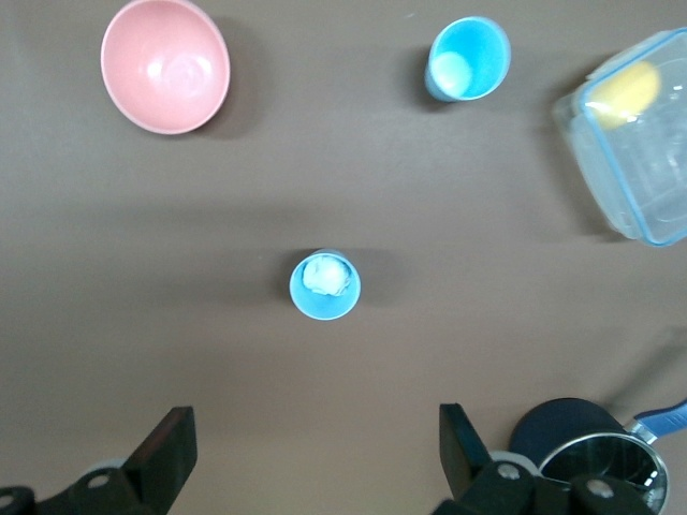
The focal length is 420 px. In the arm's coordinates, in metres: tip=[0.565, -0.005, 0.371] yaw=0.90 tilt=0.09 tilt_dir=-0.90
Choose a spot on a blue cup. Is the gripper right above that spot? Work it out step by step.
Blue cup: pixel (320, 306)
Going straight down, the gripper lands at: (340, 246)
Error right in the image ≈ -0.025 m
Error up in the image ≈ -0.070 m
Image right, in the arm's axes = (cos(yaw), sin(yaw)) = (cos(0.90), sin(0.90)) = (0.622, 0.783)
Image up, in the arm's axes = (-sin(yaw), cos(yaw)) = (-0.783, 0.622)
Move = error right × image right + error up × image up = -0.025 × (0.622, 0.783) + (-0.070) × (-0.783, 0.622) = (0.039, -0.063) m
New position = tip + move = (0.565, -0.005) + (0.039, -0.063) = (0.604, -0.068) m
Distance to move = √(0.039² + (-0.063)²) = 0.074 m
Lined up (within 0.02 m)? 0.074 ≥ 0.02, so no
